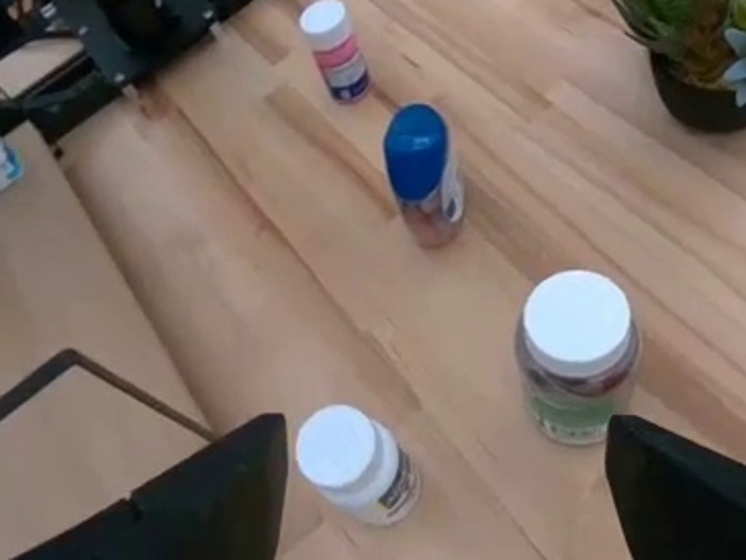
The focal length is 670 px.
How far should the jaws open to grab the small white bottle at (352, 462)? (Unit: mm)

46

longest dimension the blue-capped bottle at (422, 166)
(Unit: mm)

99

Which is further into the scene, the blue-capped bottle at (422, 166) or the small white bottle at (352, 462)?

blue-capped bottle

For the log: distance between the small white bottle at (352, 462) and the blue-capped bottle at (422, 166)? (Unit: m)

0.195

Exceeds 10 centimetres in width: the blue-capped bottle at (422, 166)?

nope

